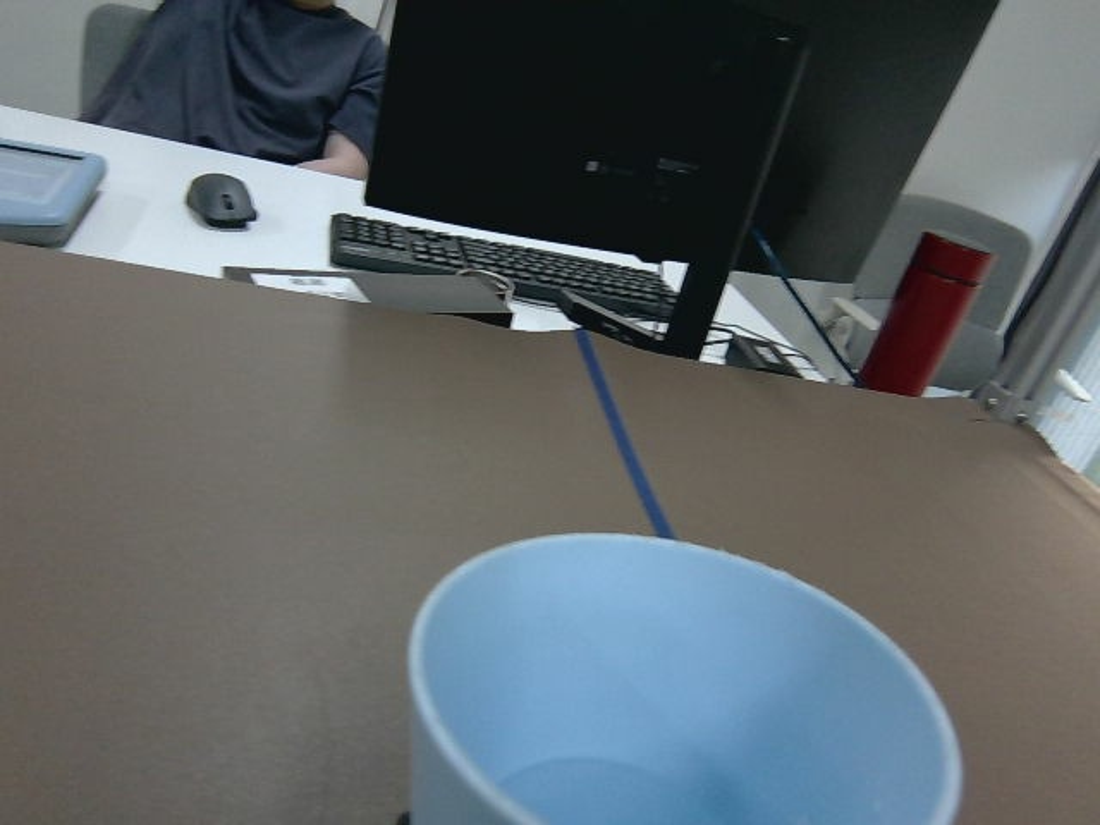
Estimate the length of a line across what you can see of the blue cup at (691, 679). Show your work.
Physical span ≈ 10.0 cm
Edges: (411, 679), (925, 679)
Span in the image = 925 - 411 = 514 px
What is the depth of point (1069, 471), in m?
0.655
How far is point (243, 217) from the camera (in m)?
0.893
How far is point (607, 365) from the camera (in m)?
0.582
